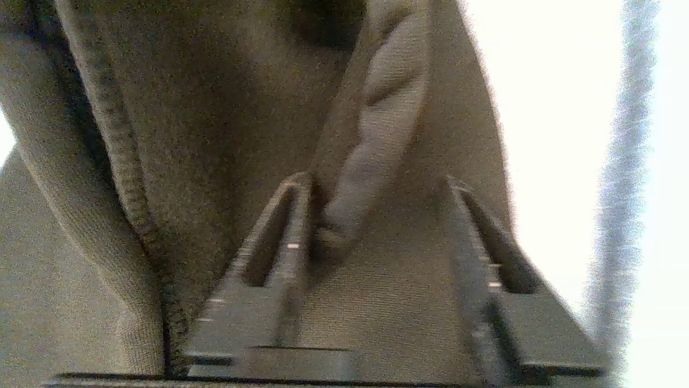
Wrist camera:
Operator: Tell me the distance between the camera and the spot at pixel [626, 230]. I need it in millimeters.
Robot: 121
